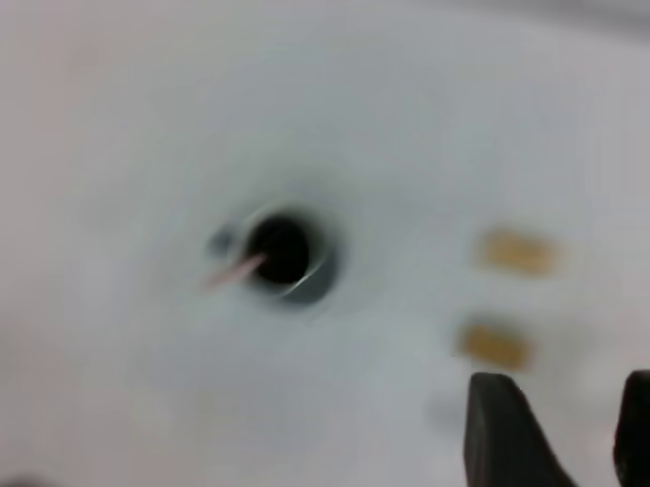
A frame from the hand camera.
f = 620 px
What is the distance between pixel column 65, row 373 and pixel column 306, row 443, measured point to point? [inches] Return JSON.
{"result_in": 10.4}

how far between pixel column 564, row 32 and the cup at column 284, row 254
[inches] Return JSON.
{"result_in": 14.3}

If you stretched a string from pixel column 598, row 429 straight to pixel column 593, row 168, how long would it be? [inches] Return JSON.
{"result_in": 9.7}

